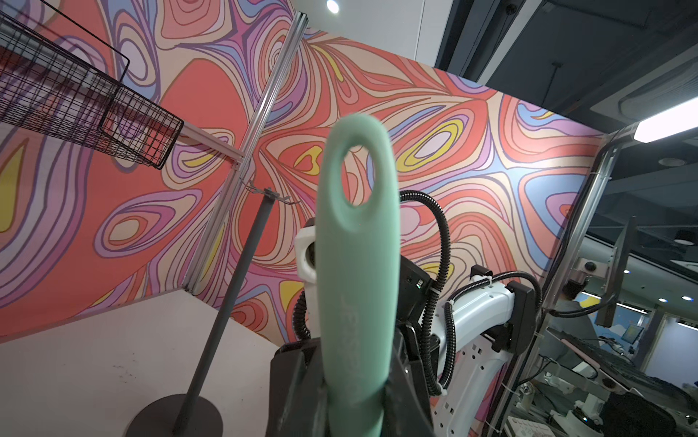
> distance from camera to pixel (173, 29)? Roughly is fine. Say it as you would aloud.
fifty-three centimetres
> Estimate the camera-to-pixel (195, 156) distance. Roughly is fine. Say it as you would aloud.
sixty-nine centimetres
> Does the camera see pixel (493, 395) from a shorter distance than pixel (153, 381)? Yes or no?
no
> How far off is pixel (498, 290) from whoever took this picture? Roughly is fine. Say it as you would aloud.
thirty-nine centimetres
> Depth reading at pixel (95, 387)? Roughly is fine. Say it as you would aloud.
forty-two centimetres
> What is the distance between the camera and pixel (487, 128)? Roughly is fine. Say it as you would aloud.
seventy-four centimetres
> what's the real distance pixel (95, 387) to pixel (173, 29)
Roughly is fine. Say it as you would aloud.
sixty-six centimetres
